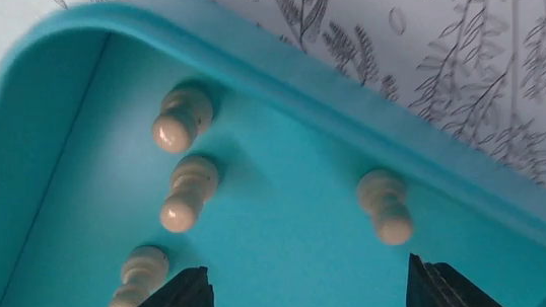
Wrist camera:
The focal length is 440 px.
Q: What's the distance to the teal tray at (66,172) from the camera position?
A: Somewhere near 5.7in.
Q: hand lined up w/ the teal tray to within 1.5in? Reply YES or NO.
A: NO
